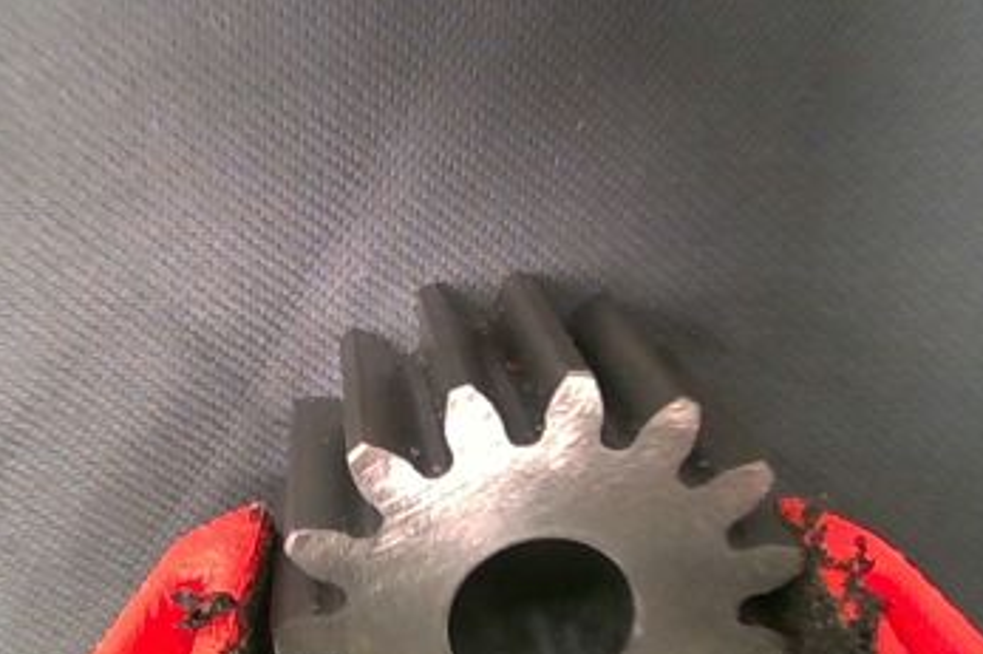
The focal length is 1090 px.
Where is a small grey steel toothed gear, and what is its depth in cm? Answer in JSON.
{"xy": [516, 590], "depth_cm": 9.1}
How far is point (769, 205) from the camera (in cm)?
10.5
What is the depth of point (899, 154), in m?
0.10
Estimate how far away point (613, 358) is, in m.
0.09
